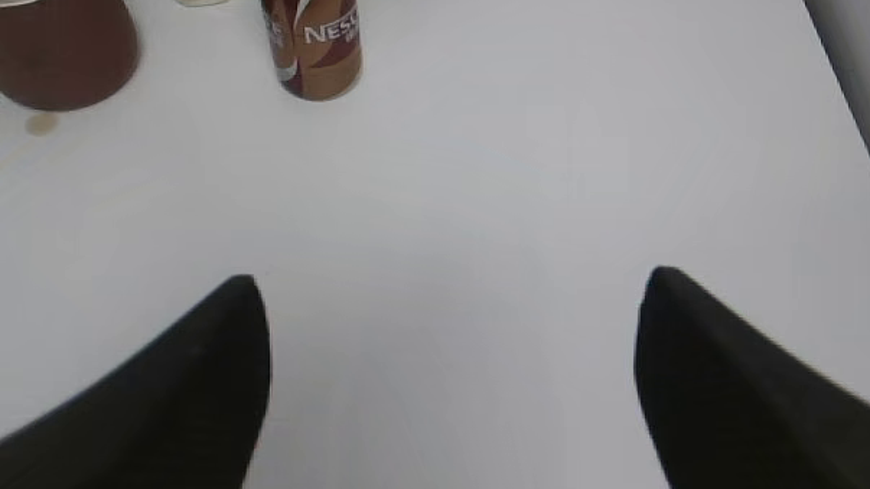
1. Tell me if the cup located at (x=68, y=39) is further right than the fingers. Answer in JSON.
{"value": false}
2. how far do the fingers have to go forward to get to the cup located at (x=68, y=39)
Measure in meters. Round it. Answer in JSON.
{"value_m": 0.31}
